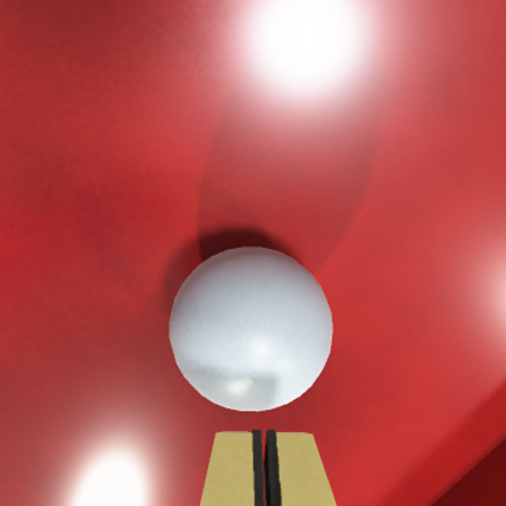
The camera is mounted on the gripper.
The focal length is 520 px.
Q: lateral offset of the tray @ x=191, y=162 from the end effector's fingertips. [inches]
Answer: From here, 0.7 inches to the left.
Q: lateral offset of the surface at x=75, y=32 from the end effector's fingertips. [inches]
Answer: From here, 1.8 inches to the left.
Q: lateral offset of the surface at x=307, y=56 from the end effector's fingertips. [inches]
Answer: From here, 0.5 inches to the right.
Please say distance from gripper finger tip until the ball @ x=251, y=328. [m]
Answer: Something like 0.025 metres.
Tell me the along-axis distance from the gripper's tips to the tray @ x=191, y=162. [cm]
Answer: I'd say 6.8 centimetres.
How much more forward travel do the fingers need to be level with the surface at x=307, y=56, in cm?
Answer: 7.5 centimetres forward.
